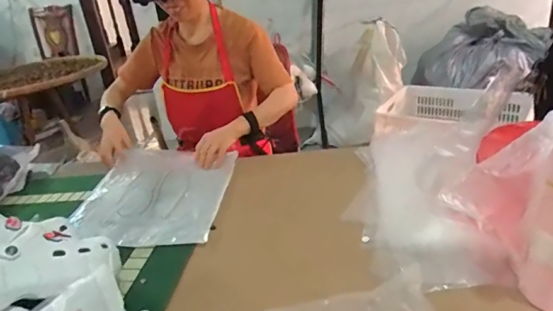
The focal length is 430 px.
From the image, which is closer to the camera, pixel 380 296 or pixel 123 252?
pixel 380 296

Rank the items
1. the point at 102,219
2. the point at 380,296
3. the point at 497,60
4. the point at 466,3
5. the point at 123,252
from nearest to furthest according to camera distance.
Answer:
1. the point at 380,296
2. the point at 123,252
3. the point at 102,219
4. the point at 497,60
5. the point at 466,3

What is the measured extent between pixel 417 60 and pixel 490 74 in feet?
1.660

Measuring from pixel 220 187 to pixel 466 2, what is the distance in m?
1.969

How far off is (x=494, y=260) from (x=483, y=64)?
1627 mm

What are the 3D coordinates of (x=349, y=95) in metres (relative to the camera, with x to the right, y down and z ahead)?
(0.415, -0.343, 2.445)

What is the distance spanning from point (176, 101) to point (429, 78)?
1445 millimetres

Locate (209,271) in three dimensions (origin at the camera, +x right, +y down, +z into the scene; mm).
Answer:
(-116, 202, 744)

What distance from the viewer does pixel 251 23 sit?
1128 mm

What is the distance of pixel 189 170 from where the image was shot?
39.99 inches

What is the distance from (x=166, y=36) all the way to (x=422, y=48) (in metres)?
1.696

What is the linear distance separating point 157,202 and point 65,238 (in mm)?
277

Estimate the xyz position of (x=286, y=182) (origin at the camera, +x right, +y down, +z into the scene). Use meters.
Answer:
(0.021, 0.059, 0.928)

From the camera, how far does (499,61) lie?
79.28 inches

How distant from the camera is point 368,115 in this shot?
7.432ft

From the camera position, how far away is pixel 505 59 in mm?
2010

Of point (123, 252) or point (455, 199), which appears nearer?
point (455, 199)

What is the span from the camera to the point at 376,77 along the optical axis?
214.1cm

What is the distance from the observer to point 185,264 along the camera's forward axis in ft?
2.514

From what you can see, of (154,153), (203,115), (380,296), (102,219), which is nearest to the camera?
(380,296)

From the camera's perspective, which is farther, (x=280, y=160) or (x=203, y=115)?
(x=203, y=115)

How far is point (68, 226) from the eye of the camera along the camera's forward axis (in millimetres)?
753

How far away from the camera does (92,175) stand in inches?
42.63
